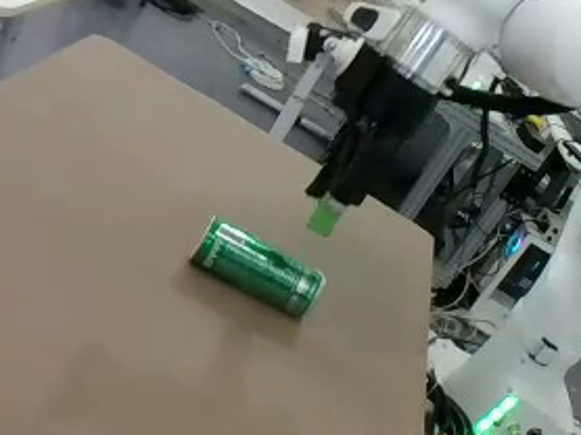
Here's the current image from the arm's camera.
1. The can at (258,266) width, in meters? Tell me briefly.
For the can at (258,266), the width is 0.053 m.
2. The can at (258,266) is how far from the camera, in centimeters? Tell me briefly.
Seen from the camera, the can at (258,266) lies at a depth of 74.6 cm.
